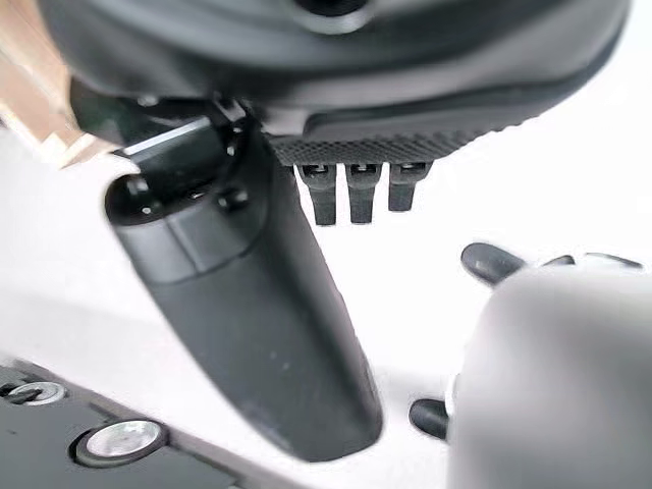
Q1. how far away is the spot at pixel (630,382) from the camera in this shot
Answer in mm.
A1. Its depth is about 134 mm.

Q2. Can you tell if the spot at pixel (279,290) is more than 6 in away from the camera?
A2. Nope.

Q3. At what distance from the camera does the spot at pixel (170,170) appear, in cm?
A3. The spot at pixel (170,170) sits about 6.2 cm away.

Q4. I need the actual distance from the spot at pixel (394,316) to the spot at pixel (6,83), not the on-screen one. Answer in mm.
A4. Roughly 632 mm in a straight line.

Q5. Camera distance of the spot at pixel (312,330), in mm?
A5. Approximately 78 mm.

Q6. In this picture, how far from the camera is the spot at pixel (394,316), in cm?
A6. It's roughly 59.2 cm from the lens.

